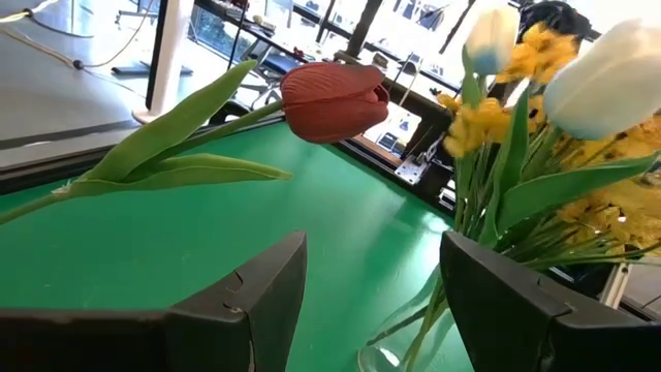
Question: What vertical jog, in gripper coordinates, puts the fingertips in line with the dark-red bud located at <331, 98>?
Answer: 44 millimeters up.

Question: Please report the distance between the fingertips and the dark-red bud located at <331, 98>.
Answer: 58 millimeters.

